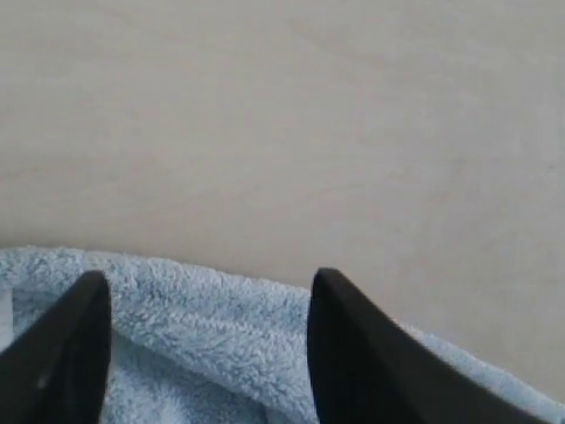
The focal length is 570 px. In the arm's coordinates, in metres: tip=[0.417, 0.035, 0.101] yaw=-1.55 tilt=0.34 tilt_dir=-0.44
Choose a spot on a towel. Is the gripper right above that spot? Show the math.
Towel: pixel (209, 379)
Spot straight below the gripper: (165, 224)
Gap right in the image ≈ 0.016 m
Gap up in the image ≈ -0.056 m
Image right, in the arm's axes = (cos(yaw), sin(yaw)) = (cos(-1.55), sin(-1.55)) = (0.021, -1.000)
Image up, in the arm's axes = (-sin(yaw), cos(yaw)) = (1.000, 0.021)
Move = gap right × image right + gap up × image up = 0.016 × (0.021, -1.000) + (-0.056) × (1.000, 0.021) = (-0.056, -0.017) m
Goal = tip + move = (0.417, 0.035) + (-0.056, -0.017) = (0.361, 0.018) m
Length of the move = √((-0.056)² + (-0.017)²) = 0.059 m
Lined up (within 0.02 m)? 0.059 ≥ 0.02, so no
